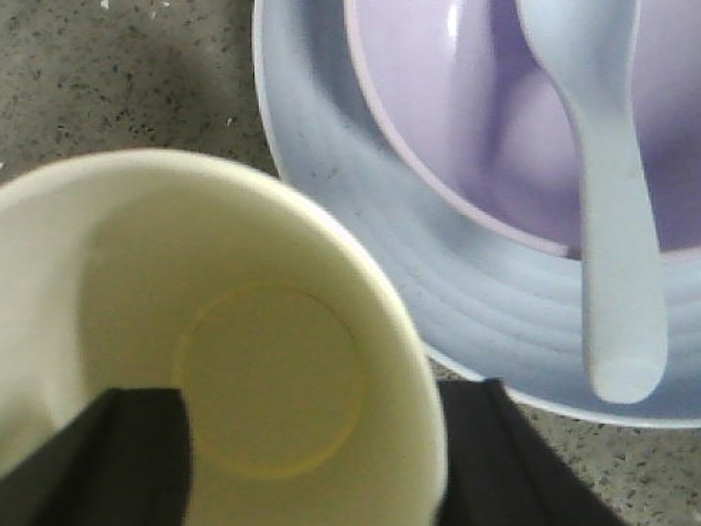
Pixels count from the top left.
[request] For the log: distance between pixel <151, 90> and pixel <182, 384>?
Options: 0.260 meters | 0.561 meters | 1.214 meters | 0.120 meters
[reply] 0.120 meters
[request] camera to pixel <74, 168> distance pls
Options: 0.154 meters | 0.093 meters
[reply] 0.093 meters
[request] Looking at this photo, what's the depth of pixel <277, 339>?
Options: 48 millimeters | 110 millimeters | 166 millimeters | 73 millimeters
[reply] 166 millimeters
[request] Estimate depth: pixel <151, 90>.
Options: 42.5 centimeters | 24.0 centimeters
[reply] 24.0 centimeters
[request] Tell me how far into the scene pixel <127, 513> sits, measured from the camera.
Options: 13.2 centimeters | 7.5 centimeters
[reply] 7.5 centimeters
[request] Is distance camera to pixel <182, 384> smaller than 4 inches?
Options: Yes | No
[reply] No
